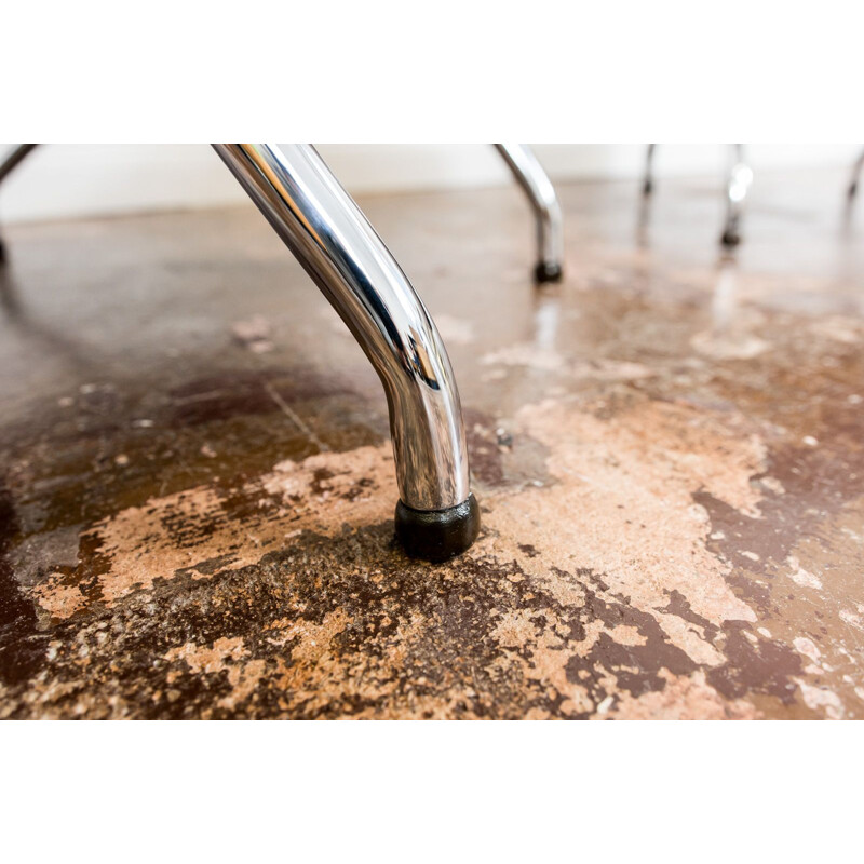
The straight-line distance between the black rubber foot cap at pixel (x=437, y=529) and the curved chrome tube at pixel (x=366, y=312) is 3.3 inches.
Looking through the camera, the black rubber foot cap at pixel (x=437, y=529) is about 13.6 inches away.
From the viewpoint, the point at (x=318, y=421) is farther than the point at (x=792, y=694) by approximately 6.7 inches.
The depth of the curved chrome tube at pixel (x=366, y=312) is 12.4 inches.
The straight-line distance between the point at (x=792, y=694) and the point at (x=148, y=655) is 8.1 inches.
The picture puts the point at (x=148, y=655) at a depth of 12.5 inches.
